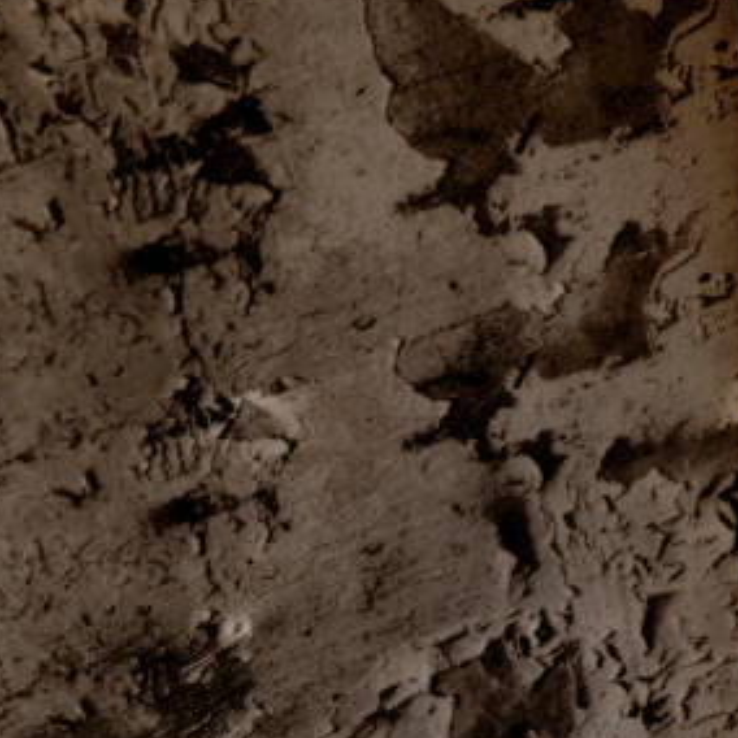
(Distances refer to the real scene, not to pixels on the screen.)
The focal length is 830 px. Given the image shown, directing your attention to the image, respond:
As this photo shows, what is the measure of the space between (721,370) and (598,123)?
0.72 meters

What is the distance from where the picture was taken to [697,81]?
5.72ft

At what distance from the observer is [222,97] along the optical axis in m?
1.53

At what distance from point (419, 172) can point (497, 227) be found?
213 millimetres

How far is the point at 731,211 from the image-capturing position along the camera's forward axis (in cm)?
187

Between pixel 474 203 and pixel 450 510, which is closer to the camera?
pixel 474 203

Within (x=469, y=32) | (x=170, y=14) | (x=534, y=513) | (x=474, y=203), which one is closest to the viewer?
(x=170, y=14)

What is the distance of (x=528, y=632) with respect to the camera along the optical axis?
2.12 metres

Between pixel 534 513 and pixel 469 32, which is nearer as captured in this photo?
pixel 469 32

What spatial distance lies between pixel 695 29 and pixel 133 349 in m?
1.36

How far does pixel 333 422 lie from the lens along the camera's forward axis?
1.80m

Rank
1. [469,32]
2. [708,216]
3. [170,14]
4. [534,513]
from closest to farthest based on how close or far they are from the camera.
[170,14] < [469,32] < [708,216] < [534,513]

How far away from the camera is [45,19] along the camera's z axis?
1425mm

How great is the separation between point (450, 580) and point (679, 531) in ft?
2.06

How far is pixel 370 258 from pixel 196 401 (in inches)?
17.8

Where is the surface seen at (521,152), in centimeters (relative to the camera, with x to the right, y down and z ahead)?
(33, -46, 170)

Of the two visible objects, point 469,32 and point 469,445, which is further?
point 469,445

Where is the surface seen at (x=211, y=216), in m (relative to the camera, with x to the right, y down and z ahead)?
(-0.29, -0.30, 1.60)

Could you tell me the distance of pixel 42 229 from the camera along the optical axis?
1.54 meters

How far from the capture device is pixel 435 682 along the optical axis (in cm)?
209

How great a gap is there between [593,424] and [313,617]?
2.57 feet

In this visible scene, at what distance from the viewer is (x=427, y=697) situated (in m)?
2.10

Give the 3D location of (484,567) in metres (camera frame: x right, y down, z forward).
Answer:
(0.29, 0.47, 2.02)
